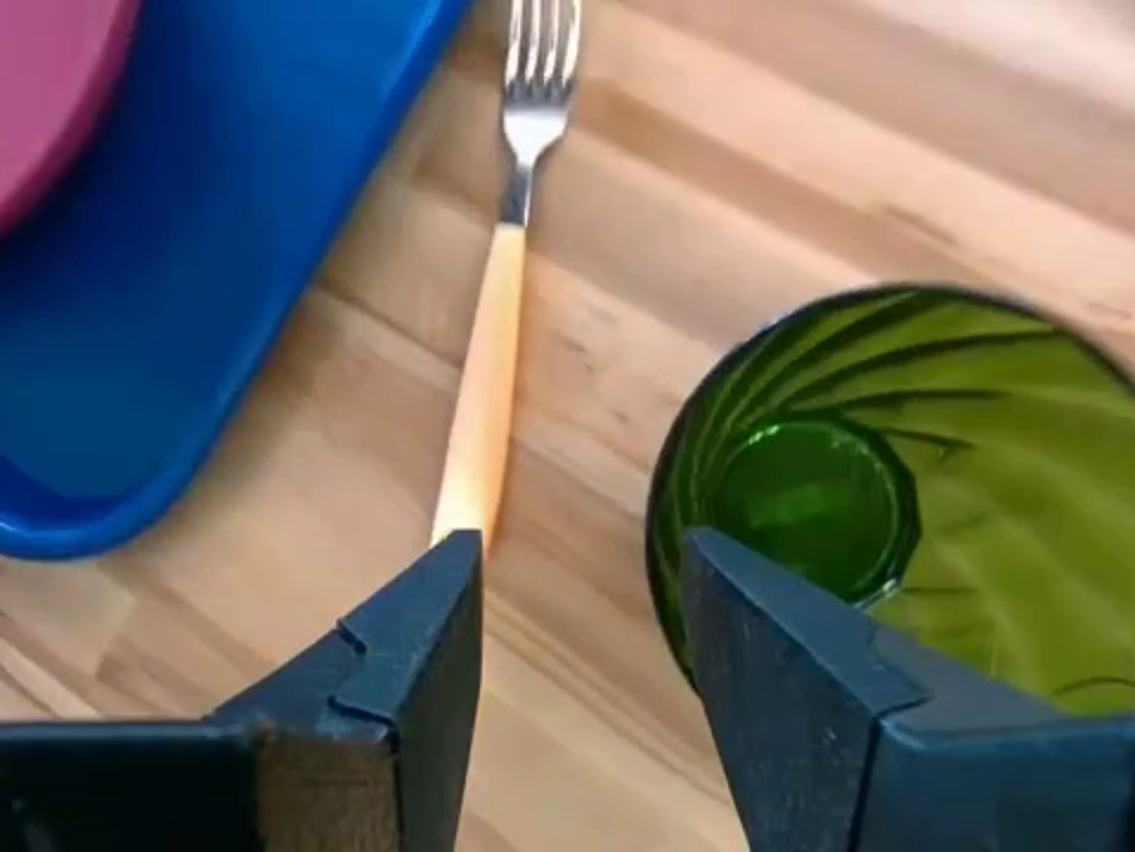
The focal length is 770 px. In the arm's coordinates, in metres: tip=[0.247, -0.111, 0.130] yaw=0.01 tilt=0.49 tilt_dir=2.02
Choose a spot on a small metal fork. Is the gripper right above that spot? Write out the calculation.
Small metal fork: at (554, 74)
Where the gripper would land: (653, 522)
Gap right in the picture ≈ -0.030 m
Gap up in the picture ≈ 0.150 m
Picture right, in the arm's axes = (cos(yaw), sin(yaw)) = (cos(0.01), sin(0.01)) = (1.000, 0.010)
Picture up, in the arm's axes = (-sin(yaw), cos(yaw)) = (-0.010, 1.000)
Move = gap right × picture right + gap up × picture up = -0.030 × (1.000, 0.010) + 0.150 × (-0.010, 1.000) = (-0.032, 0.150) m
New position = tip + move = (0.247, -0.111) + (-0.032, 0.150) = (0.215, 0.039) m
Length of the move = √((-0.032)² + 0.150²) = 0.153 m
Lined up (within 0.02 m)? 0.153 ≥ 0.02, so no
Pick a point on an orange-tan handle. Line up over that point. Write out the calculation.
Orange-tan handle: at (485, 398)
Where the gripper would land: (653, 522)
Gap right in the picture ≈ -0.053 m
Gap up in the picture ≈ 0.040 m
Picture right, in the arm's axes = (cos(yaw), sin(yaw)) = (cos(0.01), sin(0.01)) = (1.000, 0.010)
Picture up, in the arm's axes = (-sin(yaw), cos(yaw)) = (-0.010, 1.000)
Move = gap right × picture right + gap up × picture up = -0.053 × (1.000, 0.010) + 0.040 × (-0.010, 1.000) = (-0.053, 0.039) m
New position = tip + move = (0.247, -0.111) + (-0.053, 0.039) = (0.194, -0.072) m
Length of the move = √((-0.053)² + 0.039²) = 0.066 m
Lined up before the move (within 0.02 m)? 0.066 ≥ 0.02, so no
